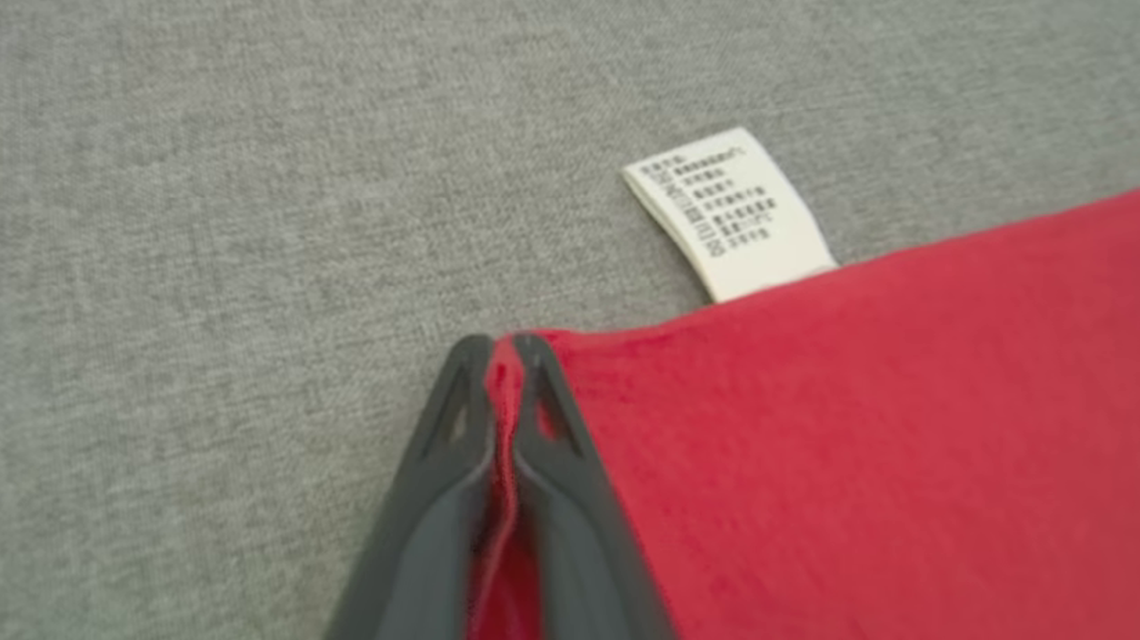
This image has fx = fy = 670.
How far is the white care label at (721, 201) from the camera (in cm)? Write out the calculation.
Real span: about 2.9 cm
Edge pixels: (682, 145), (778, 283)
Span in the image = sqrt((778 - 682)^2 + (283 - 145)^2) = 168 px
Distance = focal length * real span / span in the image = 670 * 2.9 / 168 = 11.6 cm
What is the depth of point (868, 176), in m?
0.119
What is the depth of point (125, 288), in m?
0.098
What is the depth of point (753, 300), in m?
0.106
